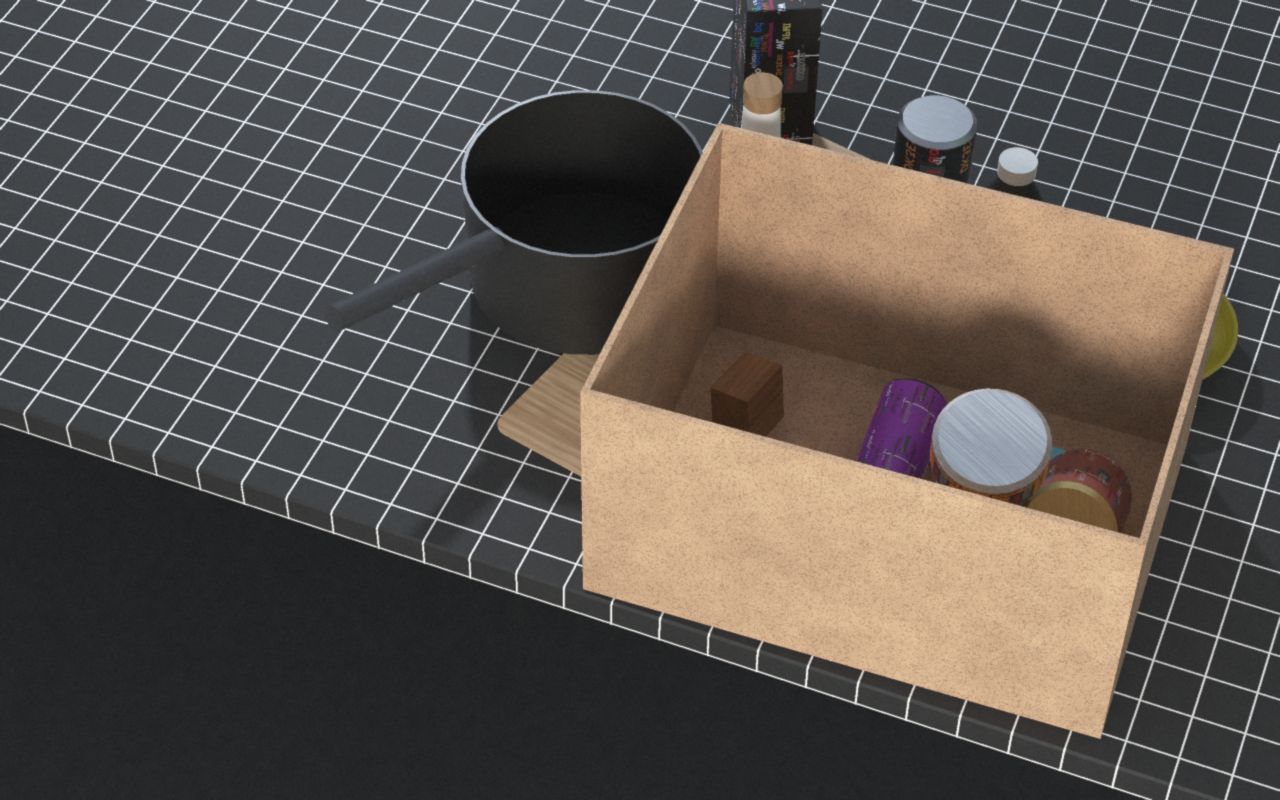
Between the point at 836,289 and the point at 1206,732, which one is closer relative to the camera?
the point at 1206,732

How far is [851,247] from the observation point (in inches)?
80.86

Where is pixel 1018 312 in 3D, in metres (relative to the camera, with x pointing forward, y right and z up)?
(2.041, 0.294, 0.068)

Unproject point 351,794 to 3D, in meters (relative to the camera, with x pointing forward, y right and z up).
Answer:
(2.613, -0.287, -0.393)

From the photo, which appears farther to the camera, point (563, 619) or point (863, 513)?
point (563, 619)

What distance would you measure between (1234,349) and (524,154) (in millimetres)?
615

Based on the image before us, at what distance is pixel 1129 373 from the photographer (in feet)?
6.713

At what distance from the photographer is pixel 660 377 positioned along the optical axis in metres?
2.030

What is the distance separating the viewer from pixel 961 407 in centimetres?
187.9

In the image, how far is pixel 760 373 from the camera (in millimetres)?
2032

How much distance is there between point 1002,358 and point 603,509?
0.376 meters

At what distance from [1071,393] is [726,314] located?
289 millimetres

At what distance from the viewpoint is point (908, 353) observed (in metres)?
2.116

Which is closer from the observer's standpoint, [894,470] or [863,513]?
[863,513]

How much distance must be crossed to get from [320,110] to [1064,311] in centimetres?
72.5

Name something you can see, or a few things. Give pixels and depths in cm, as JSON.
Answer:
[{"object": "pot", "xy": [559, 203], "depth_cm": 226.8}, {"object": "box", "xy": [780, 53], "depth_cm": 221.6}]

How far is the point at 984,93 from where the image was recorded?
237.9 centimetres

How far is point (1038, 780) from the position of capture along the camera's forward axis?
2630 mm
